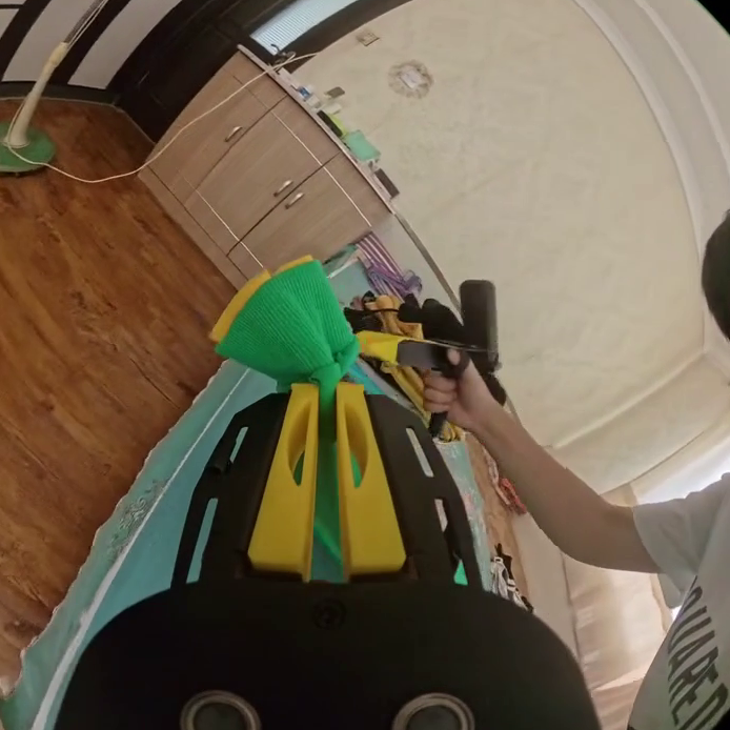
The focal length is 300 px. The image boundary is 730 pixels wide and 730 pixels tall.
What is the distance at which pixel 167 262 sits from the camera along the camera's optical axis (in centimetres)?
108.9

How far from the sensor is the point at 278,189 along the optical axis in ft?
3.937

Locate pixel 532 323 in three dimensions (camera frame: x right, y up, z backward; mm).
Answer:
(1110, 284, -1800)

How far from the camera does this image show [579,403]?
6.665ft

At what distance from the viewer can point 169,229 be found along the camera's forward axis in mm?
1195

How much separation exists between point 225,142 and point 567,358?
2.442 m

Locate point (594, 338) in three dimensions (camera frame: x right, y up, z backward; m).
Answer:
(1.653, 0.217, -1.787)

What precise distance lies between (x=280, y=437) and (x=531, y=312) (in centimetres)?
205.0

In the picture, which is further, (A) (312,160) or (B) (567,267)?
(B) (567,267)

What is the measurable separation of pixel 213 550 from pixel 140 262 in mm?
1335

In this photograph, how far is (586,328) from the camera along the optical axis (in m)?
1.767

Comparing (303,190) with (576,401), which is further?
(576,401)

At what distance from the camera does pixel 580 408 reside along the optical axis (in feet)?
6.729

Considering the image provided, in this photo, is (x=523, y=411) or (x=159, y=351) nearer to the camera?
(x=159, y=351)

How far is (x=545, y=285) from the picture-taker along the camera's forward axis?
1.684 m

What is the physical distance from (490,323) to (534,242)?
170.7cm

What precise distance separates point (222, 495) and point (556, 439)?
2780 millimetres

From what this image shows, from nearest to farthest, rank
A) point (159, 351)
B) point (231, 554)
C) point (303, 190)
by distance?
point (231, 554)
point (159, 351)
point (303, 190)

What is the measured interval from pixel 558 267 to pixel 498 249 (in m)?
0.428

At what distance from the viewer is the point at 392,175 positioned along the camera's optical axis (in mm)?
1510

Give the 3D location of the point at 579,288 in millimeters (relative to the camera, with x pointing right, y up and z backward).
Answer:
(1416, 517, -1660)

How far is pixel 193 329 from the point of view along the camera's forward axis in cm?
104.5

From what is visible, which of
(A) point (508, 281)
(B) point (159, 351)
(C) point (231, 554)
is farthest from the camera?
(A) point (508, 281)
